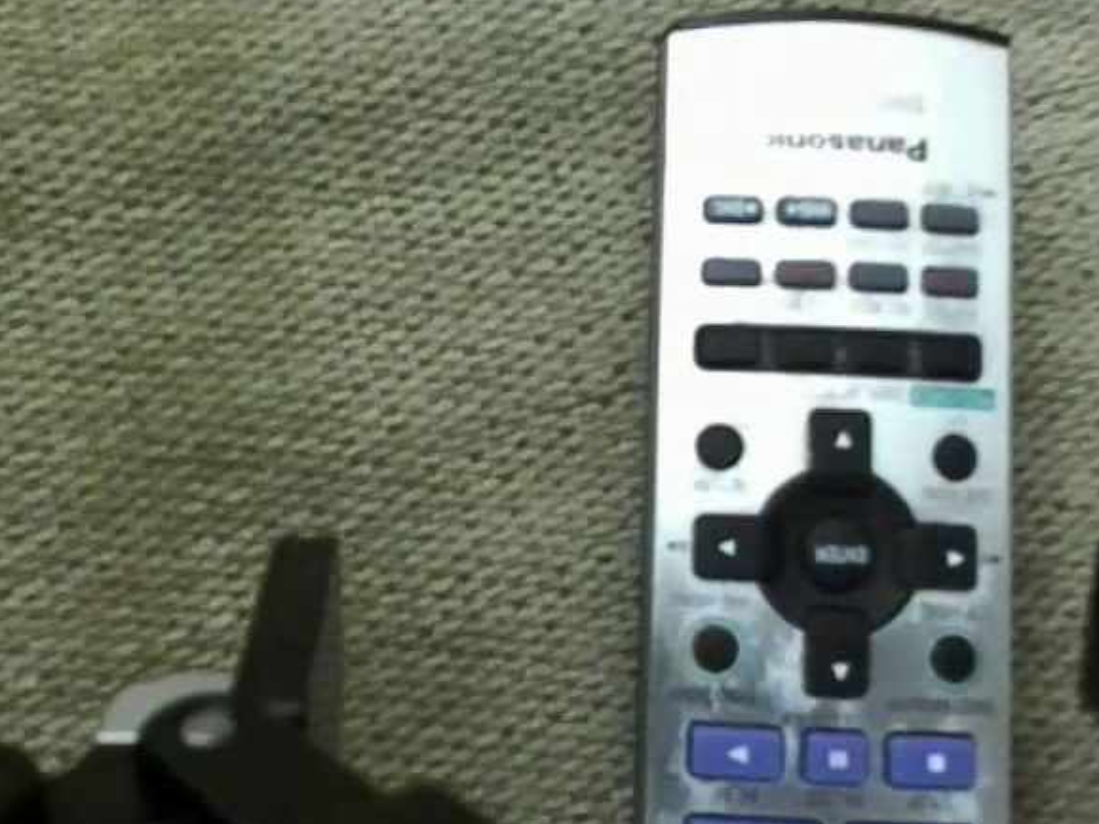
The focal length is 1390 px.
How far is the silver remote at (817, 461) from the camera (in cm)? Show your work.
Physical size ≈ 5.0 cm
Opposite edges: (650, 460), (1008, 464)
Size in the image = √((1008 − 650)² + (464 − 460)²) = 358 px
Distance from the camera = focal length × physical size / size in the image = 1390 × 5.0 / 358 = 19.4 cm
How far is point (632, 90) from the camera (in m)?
0.223
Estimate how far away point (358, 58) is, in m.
0.220
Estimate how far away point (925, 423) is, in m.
0.192
